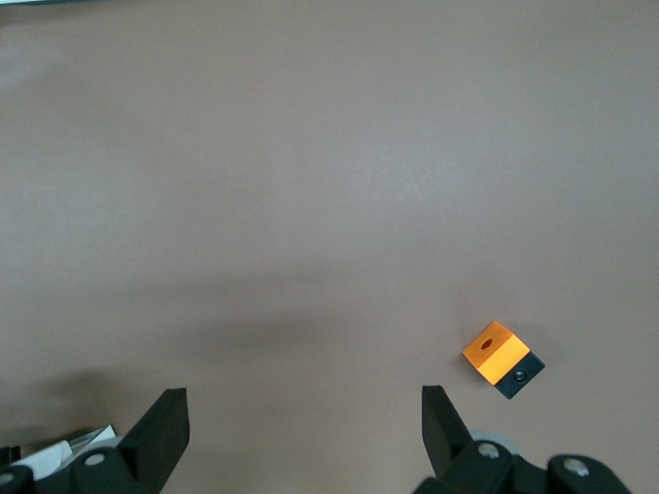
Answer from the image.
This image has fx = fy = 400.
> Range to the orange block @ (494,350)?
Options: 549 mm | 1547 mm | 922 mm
549 mm
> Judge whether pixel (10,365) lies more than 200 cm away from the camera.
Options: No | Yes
No
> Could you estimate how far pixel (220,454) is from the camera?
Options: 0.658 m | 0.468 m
0.658 m
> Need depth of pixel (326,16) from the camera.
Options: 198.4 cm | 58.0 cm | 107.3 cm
58.0 cm
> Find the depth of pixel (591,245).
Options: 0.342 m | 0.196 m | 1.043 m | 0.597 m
0.597 m
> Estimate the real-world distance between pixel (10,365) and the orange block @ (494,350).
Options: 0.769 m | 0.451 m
0.769 m
